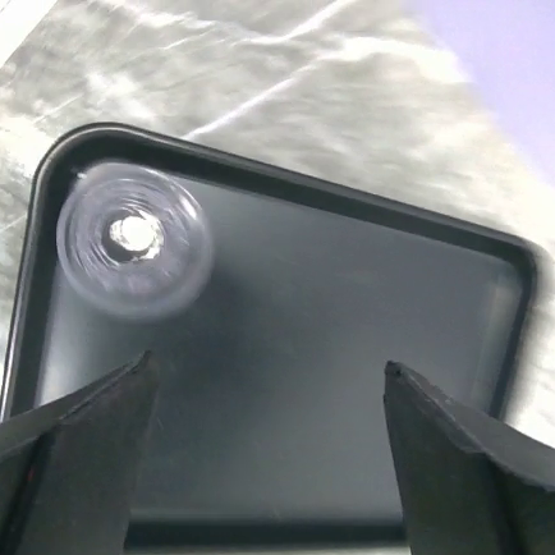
Which half of a mirrored copy of this photo contains the short faceted tumbler at (133, 237), right or left?
(A) left (B) right
Answer: B
Someone who gets it wrong says the short faceted tumbler at (133, 237) is on which side of the gripper in the camera view, right or left?
(A) left (B) right
Answer: B
